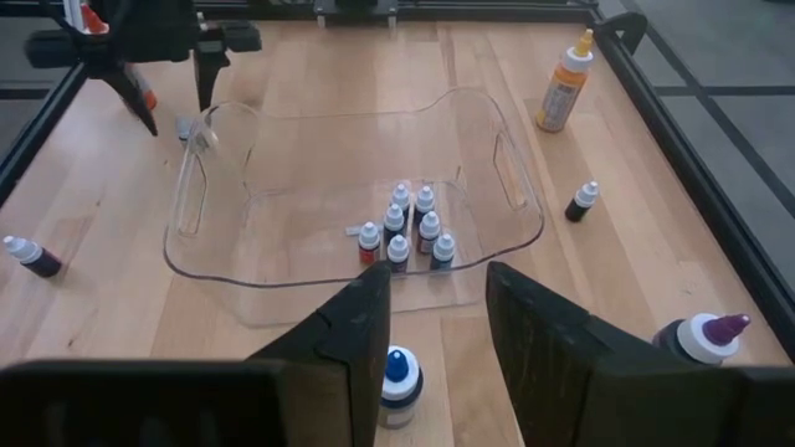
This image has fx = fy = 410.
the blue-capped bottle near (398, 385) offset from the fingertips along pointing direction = 3.5in
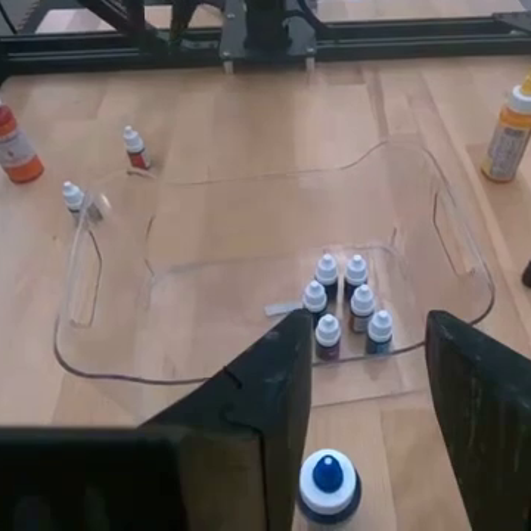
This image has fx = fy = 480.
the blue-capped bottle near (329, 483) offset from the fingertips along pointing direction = 3.2in
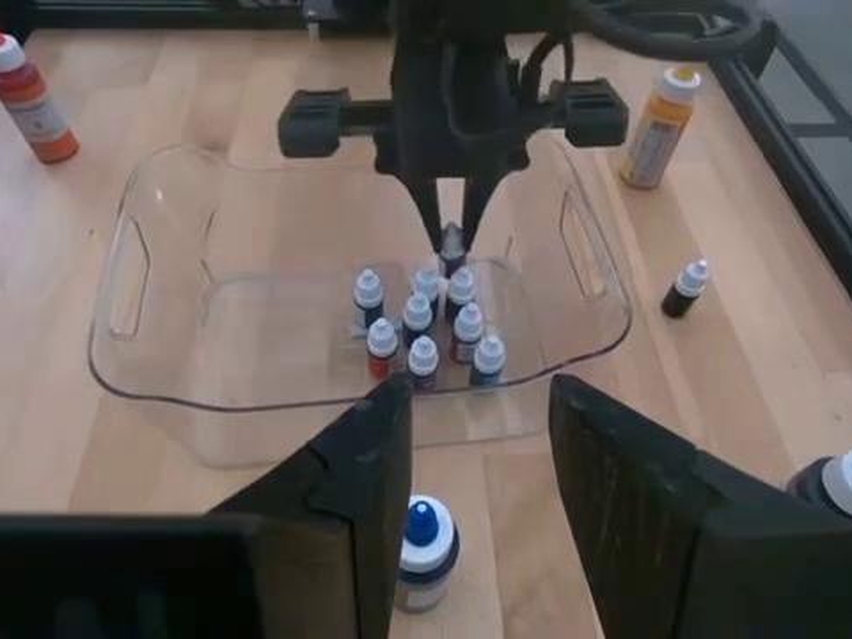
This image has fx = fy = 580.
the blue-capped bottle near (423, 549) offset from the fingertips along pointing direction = 3.5in
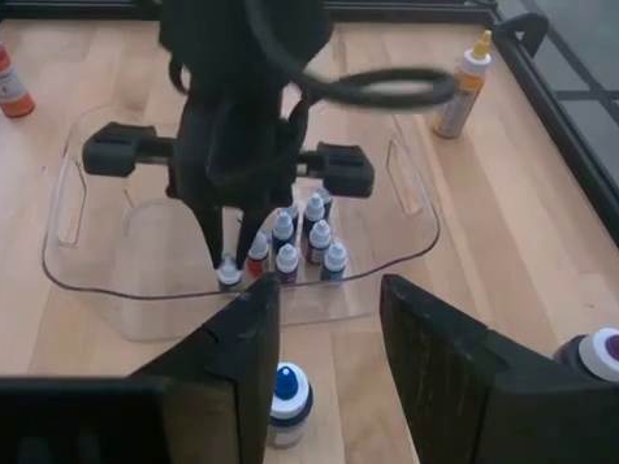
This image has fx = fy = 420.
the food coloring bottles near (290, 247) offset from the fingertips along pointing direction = 8.8in
